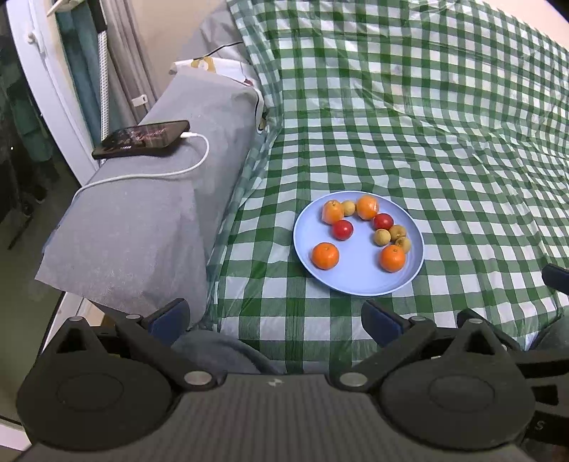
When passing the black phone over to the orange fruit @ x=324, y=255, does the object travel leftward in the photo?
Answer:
No.
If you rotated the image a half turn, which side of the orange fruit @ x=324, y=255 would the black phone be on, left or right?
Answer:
Right.
